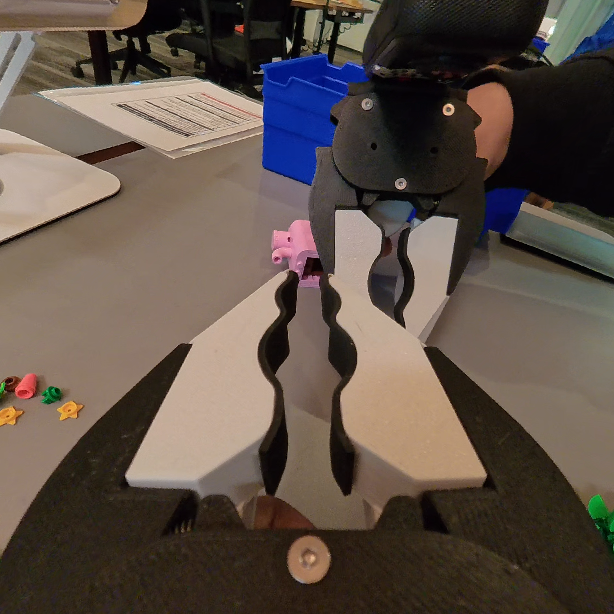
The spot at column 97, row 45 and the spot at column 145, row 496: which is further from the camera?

The spot at column 97, row 45.

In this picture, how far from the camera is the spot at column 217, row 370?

8.8 centimetres.

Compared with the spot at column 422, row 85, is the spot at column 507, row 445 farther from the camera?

No.

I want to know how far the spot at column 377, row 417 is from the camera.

7.5 centimetres.

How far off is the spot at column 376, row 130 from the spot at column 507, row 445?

16.1 centimetres.

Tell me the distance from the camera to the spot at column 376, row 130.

18.1 centimetres.

